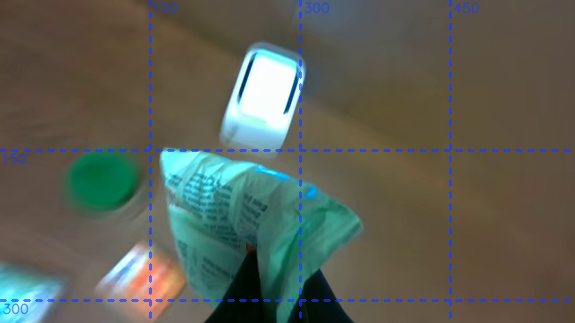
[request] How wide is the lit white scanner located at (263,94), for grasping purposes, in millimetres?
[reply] approx. 90 mm
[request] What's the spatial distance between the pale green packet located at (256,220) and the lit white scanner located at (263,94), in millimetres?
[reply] approx. 333 mm
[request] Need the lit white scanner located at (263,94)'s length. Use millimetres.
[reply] approx. 158 mm
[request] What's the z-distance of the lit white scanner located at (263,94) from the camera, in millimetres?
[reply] approx. 401 mm
